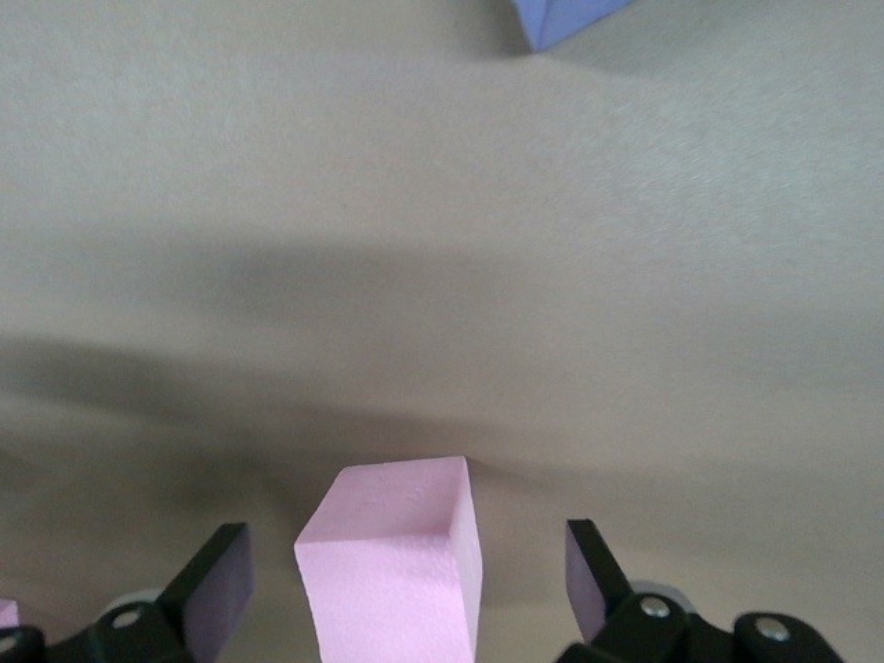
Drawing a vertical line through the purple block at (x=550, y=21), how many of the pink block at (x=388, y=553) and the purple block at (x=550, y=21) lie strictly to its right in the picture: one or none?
None.

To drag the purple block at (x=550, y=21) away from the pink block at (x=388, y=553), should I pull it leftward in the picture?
No.

